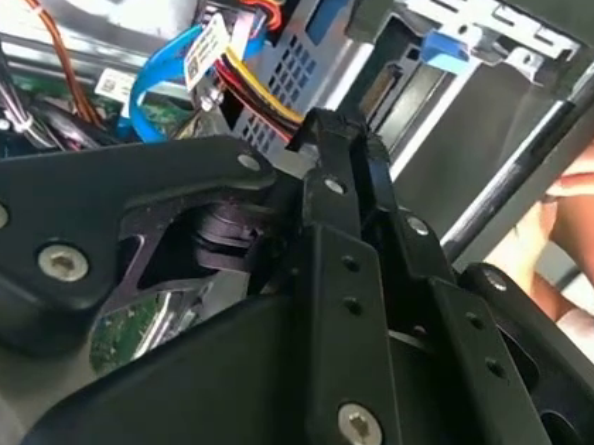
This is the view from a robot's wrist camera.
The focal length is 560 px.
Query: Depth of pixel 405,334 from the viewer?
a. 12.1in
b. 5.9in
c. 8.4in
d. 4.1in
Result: d. 4.1in
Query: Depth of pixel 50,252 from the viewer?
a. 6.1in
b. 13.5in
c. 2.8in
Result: c. 2.8in
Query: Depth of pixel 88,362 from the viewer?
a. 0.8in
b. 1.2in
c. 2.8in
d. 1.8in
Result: c. 2.8in
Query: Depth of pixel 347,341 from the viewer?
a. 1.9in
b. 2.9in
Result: b. 2.9in
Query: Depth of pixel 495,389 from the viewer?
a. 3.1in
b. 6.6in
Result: a. 3.1in
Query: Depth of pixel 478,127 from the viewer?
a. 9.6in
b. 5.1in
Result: a. 9.6in
